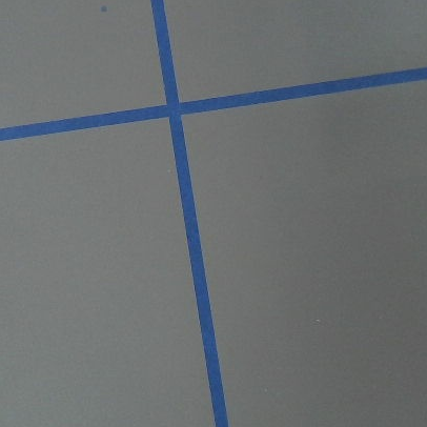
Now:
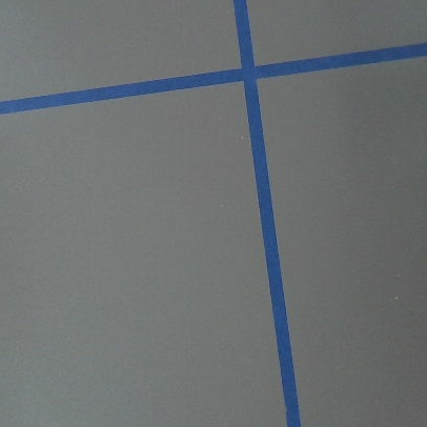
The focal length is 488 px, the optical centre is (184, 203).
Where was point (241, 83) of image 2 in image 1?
[166, 119]
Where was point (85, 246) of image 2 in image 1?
[16, 282]
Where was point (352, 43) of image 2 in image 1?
[269, 81]
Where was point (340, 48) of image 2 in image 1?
[258, 86]
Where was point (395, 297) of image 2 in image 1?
[317, 319]
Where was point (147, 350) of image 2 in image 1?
[80, 383]
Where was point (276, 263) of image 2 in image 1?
[204, 291]
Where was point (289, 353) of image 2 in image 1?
[219, 378]
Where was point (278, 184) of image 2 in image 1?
[203, 215]
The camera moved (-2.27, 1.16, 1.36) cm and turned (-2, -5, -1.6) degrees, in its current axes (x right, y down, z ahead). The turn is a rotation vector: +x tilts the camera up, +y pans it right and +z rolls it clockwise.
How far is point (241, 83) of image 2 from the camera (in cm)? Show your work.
Match in image 1: (166, 119)
Lens distortion: small
Without the rotation = (166, 119) rotated by (2, 5, 1.6) degrees = (211, 101)
Shift in x = 211 - 241 = -30 px
Pixels from centre = 211 - 184 = 27 px
Depth = (focal length × move right - pixels from centre × move ahead) / shift = (488 × (-2.27) - 27 × 1.36) / (-30) = (-1107.76 - 36.72) / (-30) = -1144.48 / (-30) = 38.1 cm
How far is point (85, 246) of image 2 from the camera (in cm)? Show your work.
Match in image 1: (16, 282)
Lens distortion: small
Without the rotation = (16, 282) rotated by (2, 5, 1.6) degrees = (61, 259)
Shift in x = 61 - 85 = -24 px
Pixels from centre = 61 - 184 = -123 px
Depth = (focal length × move right - pixels from centre × move ahead) / shift = (488 × (-2.27) - (-123) × 1.36) / (-24) = (-1107.76 - (-167.28)) / (-24) = -940.48 / (-24) = 39.2 cm
